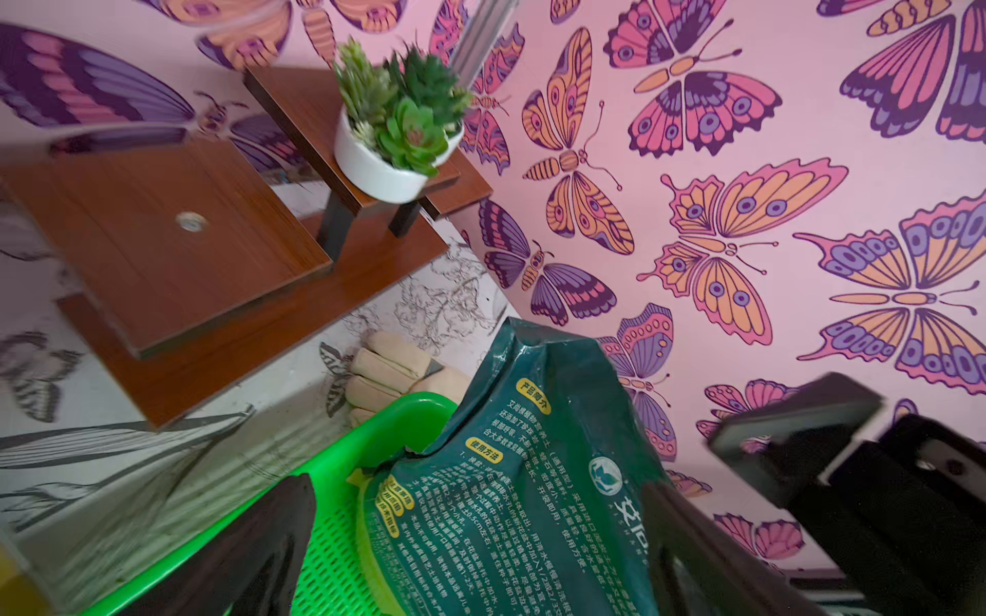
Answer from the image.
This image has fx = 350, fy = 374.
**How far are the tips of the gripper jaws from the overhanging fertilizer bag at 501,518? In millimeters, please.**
Measured at the fingertips, my distance to the overhanging fertilizer bag at 501,518 is 161 mm.

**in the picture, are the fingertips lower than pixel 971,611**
No.

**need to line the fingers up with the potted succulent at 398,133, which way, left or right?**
In this image, the potted succulent at 398,133 sits on the gripper's left.

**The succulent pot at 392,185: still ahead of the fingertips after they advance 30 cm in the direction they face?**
no

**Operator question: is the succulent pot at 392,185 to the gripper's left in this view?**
yes

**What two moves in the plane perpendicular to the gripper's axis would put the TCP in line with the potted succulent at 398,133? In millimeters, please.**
To line the gripper up with the potted succulent at 398,133 in its own frame, it should move 55 mm to the left and 78 mm up.

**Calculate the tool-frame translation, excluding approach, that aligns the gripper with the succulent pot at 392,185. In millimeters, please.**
To center the succulent pot at 392,185 on the tool axis, the gripper moves 65 mm to the left and 44 mm up.

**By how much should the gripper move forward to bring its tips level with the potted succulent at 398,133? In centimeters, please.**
Projected onto the approach axis, the distance from the fingertips to the potted succulent at 398,133 comes to 20.3 cm.

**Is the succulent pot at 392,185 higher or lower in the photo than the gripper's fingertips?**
The succulent pot at 392,185 is higher in the photo.

